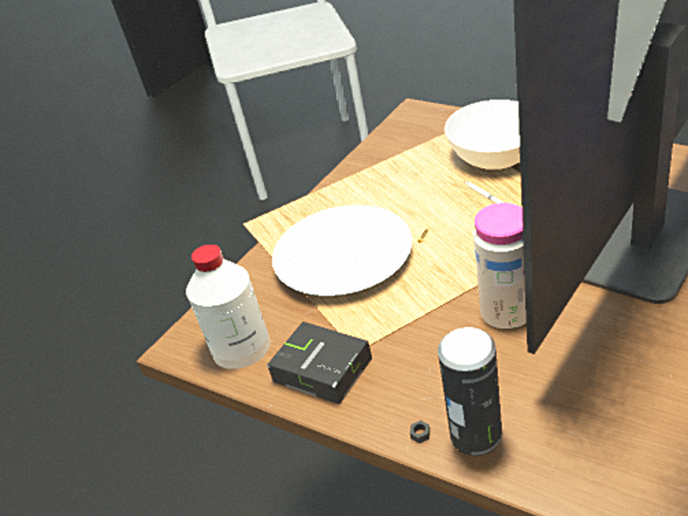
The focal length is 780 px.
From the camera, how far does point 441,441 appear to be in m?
0.79

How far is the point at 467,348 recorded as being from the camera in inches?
27.40

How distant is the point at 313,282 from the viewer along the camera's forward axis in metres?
1.00

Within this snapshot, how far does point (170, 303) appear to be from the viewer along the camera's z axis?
7.757 ft

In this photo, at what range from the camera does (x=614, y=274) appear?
909 millimetres

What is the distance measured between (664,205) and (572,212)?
267mm

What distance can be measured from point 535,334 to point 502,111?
534mm

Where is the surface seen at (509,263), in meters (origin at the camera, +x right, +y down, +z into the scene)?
(0.176, 0.006, 0.818)

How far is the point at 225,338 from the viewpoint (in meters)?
0.89

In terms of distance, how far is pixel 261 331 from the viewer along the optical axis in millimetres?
916

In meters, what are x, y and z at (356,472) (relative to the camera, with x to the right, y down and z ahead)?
(0.029, 0.487, 1.781)

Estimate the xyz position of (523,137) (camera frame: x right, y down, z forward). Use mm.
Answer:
(141, -95, 603)

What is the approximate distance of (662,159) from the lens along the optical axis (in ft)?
2.84

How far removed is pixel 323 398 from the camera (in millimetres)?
859

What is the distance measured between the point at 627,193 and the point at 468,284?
220 mm
